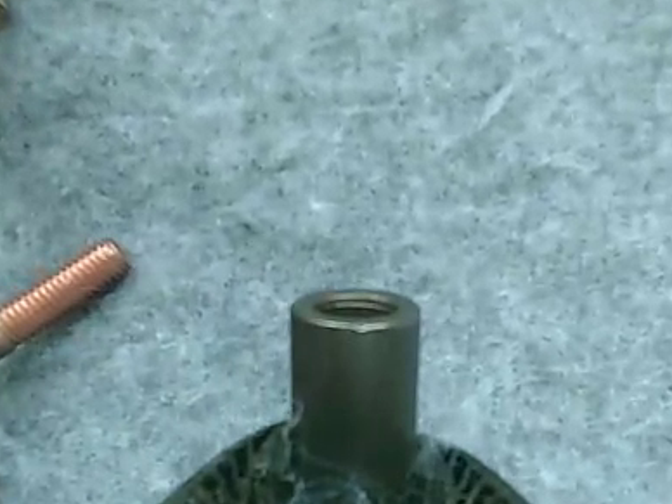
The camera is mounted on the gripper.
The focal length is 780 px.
Query: Let me know the depth of the sleeve at column 354, row 364.
Result: 10.6 centimetres
Query: Report the point-to-point distance between the sleeve at column 354, row 364 and the spot at pixel column 134, row 61.
Result: 10.6 centimetres
Query: So how far away from us is the spot at pixel column 511, row 338 in this picture?
Result: 15.2 centimetres
Query: Taking 30 centimetres as the threshold, is the spot at pixel column 281, row 383 beyond it from the camera?
Result: Nope
Query: Is the spot at pixel column 468, row 125 less than 20 centimetres out from the lens?
Result: Yep
